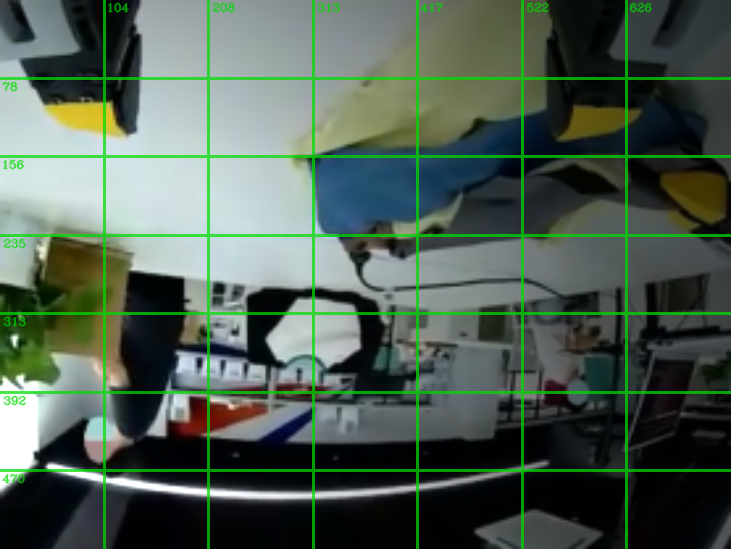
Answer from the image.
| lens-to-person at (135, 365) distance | 1.27 m |
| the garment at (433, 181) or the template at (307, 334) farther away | The template |
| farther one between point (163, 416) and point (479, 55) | Point (163, 416) |
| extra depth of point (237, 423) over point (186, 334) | 1.91 m |
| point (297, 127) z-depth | 0.26 m |
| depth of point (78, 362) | 3.80 m |
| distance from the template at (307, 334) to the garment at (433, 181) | 0.98 m |
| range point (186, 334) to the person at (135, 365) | 1.68 m |
